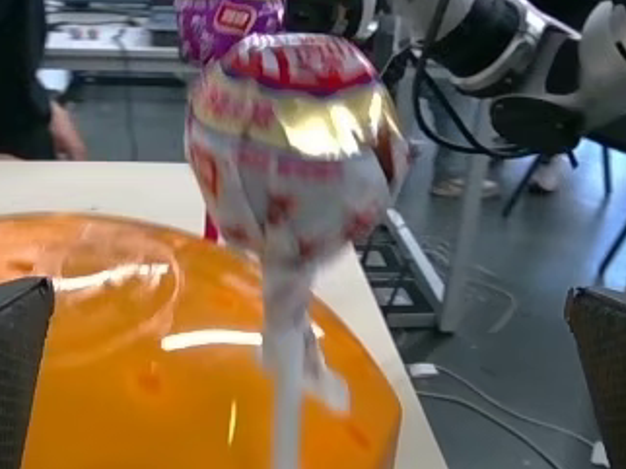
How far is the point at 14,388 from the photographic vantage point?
3.40 inches

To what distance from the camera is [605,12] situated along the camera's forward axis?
457 mm

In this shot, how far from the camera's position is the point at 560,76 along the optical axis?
1.592 ft

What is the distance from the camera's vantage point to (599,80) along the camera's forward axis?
1.532 feet

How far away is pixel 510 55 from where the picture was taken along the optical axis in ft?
1.580

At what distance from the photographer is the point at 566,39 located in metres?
0.482

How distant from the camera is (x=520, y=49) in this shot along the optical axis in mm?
482

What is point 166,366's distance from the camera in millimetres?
144

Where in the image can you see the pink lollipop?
[290, 148]
